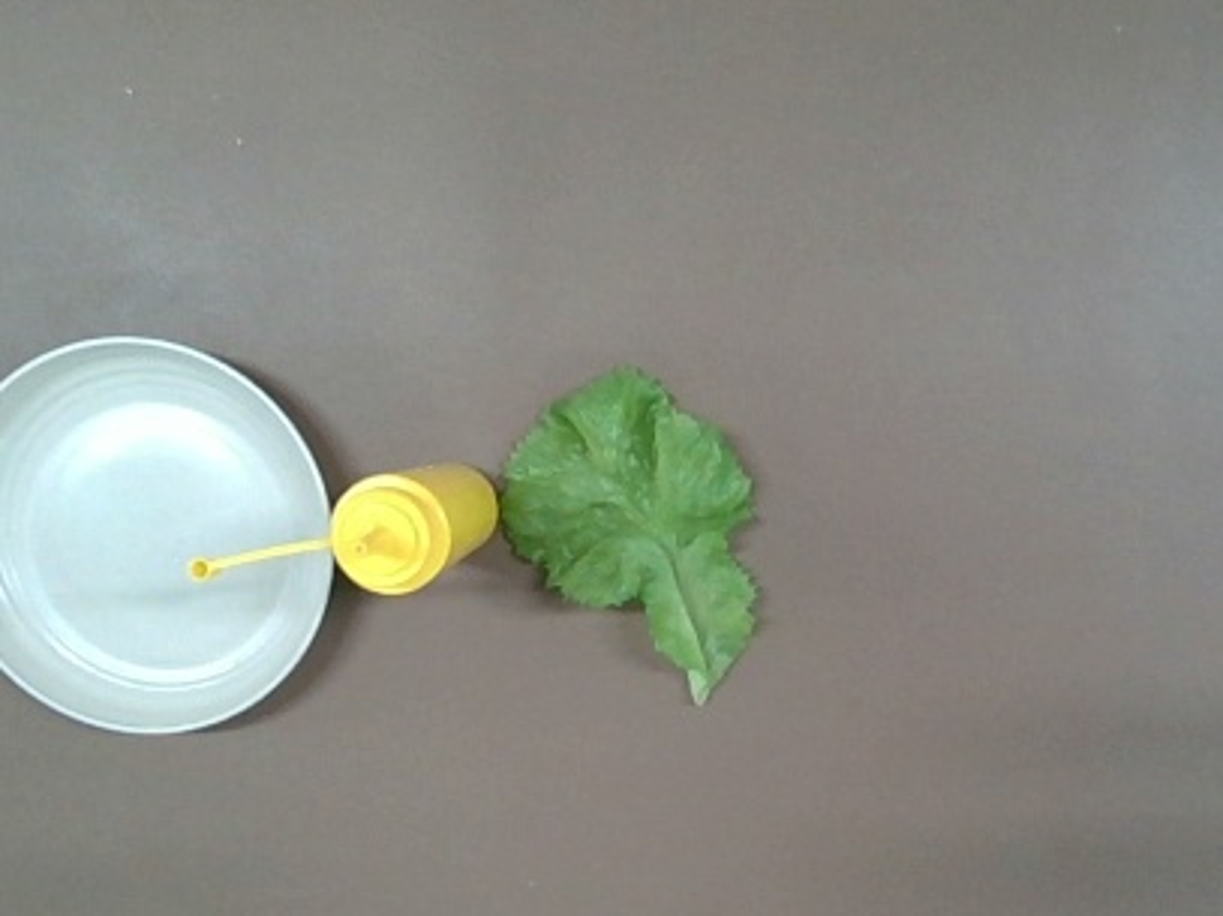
Can you estimate how wide the lettuce leaf at <629, 497> actually is?
[A] 7 centimetres
[B] 28 centimetres
[C] 57 centimetres
[D] 14 centimetres
D

Please estimate how far the cream plate at <121, 461> lies from the lettuce leaf at <629, 497>.
[A] 46 centimetres
[B] 15 centimetres
[C] 26 centimetres
C

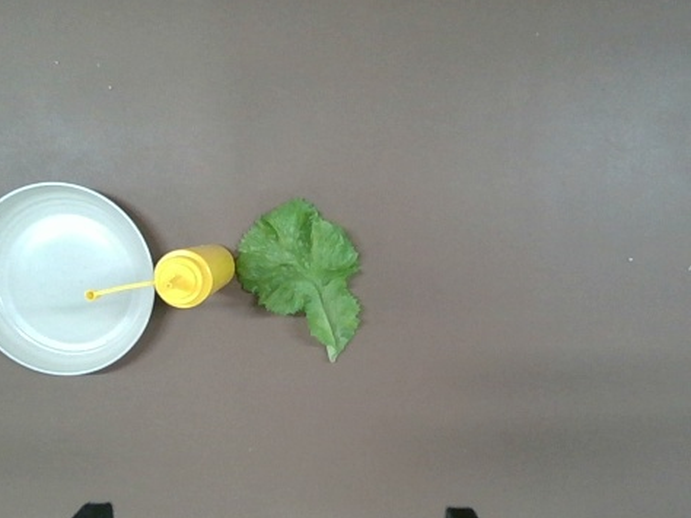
Please estimate how far the cream plate at <50, 242> lies from the lettuce leaf at <296, 260>.
[A] 26 centimetres
[B] 52 centimetres
A

